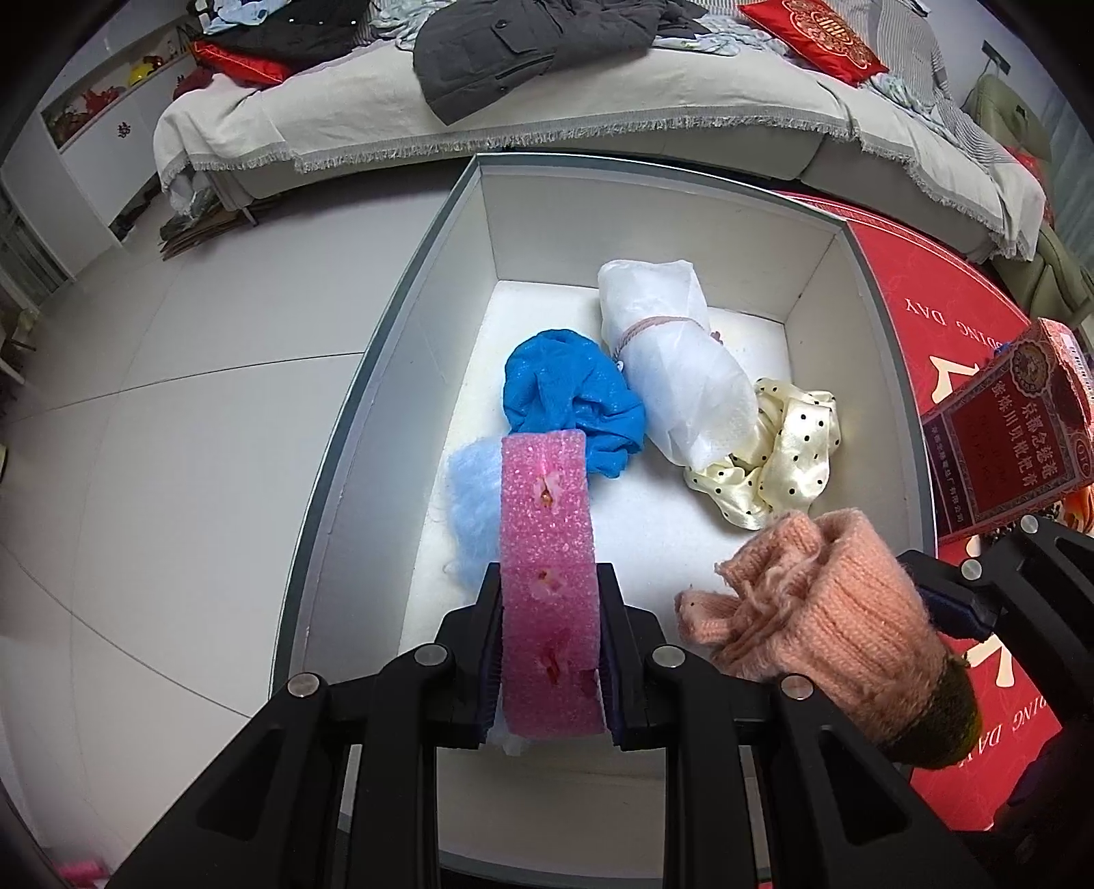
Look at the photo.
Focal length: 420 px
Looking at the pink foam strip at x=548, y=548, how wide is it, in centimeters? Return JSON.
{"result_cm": 2.0}
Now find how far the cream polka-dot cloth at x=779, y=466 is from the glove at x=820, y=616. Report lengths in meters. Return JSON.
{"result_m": 0.104}
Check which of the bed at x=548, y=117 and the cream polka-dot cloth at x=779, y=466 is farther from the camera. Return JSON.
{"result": "bed"}
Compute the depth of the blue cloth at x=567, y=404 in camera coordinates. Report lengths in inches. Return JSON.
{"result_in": 5.8}
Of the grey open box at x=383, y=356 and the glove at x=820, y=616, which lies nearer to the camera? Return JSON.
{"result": "glove"}
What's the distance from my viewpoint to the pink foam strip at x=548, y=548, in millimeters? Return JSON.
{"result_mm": 84}
